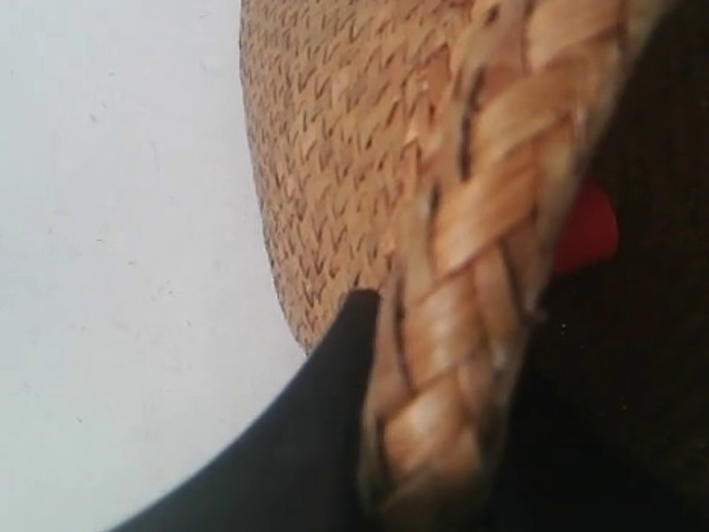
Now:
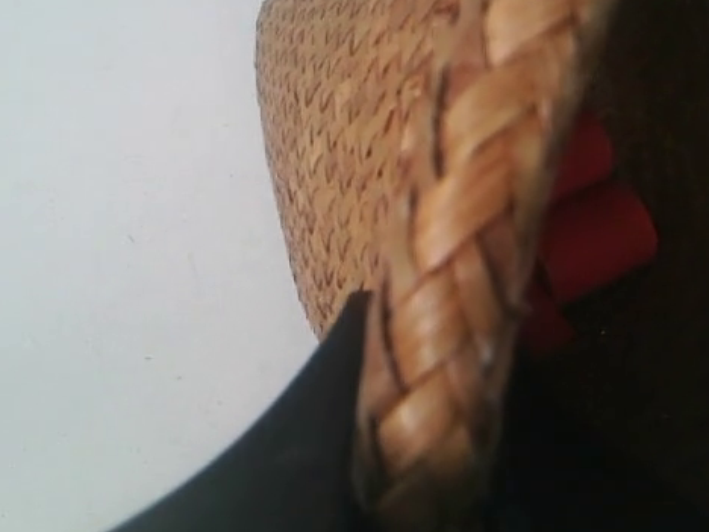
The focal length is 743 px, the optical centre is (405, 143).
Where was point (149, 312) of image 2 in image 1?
[111, 196]
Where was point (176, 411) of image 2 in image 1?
[129, 296]
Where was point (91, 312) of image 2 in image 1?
[50, 187]
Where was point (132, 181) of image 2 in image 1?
[106, 60]
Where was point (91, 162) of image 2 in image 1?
[64, 34]
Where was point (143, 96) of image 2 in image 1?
out of view
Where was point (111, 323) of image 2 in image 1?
[70, 201]
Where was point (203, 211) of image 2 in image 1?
[177, 103]
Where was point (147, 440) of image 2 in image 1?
[97, 321]
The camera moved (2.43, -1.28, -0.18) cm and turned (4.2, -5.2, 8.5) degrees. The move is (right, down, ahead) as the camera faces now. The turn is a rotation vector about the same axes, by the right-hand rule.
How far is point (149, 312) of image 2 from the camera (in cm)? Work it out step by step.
Same point in image 1: (111, 196)
Lens distortion: small
Without the rotation = (111, 196) rotated by (-4.2, 5.2, -8.5) degrees = (198, 286)
Shift in x = 198 - 149 = 49 px
Pixels from centre = 198 - 405 = -207 px
Depth = (focal length * move right - pixels from centre * move ahead) / shift = (743 * 2.43 - (-207) * (-0.18)) / 49 = (1805.49 - 37.26) / 49 = 1768.23 / 49 = 36.1 cm
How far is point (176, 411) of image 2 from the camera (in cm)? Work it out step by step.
Same point in image 1: (129, 296)
Lens distortion: small
Without the rotation = (129, 296) rotated by (-4.2, 5.2, -8.5) degrees = (228, 383)
Shift in x = 228 - 176 = 52 px
Pixels from centre = 228 - 405 = -177 px
Depth = (focal length * move right - pixels from centre * move ahead) / shift = (743 * 2.43 - (-177) * (-0.18)) / 52 = (1805.49 - 31.86) / 52 = 1773.63 / 52 = 34.1 cm
